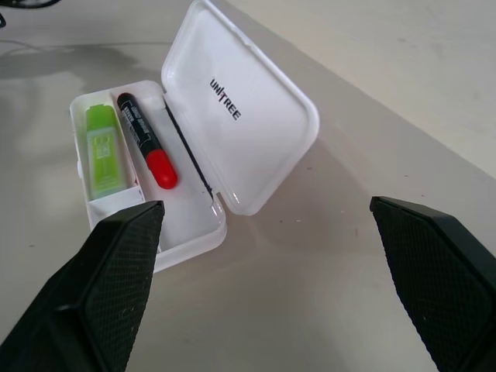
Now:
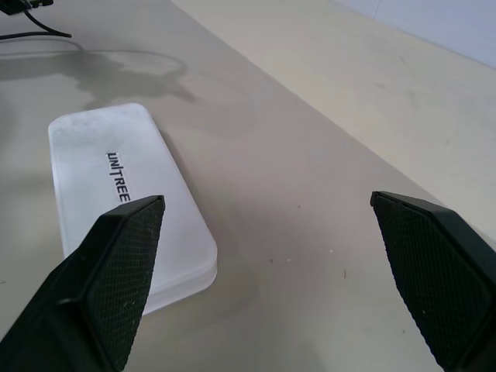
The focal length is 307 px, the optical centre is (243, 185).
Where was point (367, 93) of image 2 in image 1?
[387, 49]
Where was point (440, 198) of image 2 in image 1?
[462, 155]
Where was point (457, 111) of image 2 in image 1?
[489, 61]
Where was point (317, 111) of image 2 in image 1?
[332, 72]
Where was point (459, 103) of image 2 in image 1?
[492, 52]
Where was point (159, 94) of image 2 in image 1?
hidden
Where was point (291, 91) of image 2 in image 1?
[305, 53]
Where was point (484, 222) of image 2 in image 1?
out of view
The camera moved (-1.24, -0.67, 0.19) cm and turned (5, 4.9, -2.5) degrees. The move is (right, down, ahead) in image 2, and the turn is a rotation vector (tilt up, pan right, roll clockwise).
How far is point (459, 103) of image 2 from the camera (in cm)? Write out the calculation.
Same point in image 1: (492, 52)
Lens distortion: small
With the camera's turn undone = (492, 52) rotated by (-5, -4.9, 2.5) degrees = (449, 99)
Parallax in x = 449 - 459 = -10 px
Pixels from centre = 449 - 243 = 206 px
Depth = (focal length * move right - pixels from centre * move ahead) / parallax = (307 * (-1.24) - 206 * 0.19) / (-10) = (-380.68 - 39.14) / (-10) = -419.82 / (-10) = 42.0 cm
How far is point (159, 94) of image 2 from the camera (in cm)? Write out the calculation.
Same point in image 1: hidden, so can't triangulate
Depth by eye ~ 35.6 cm
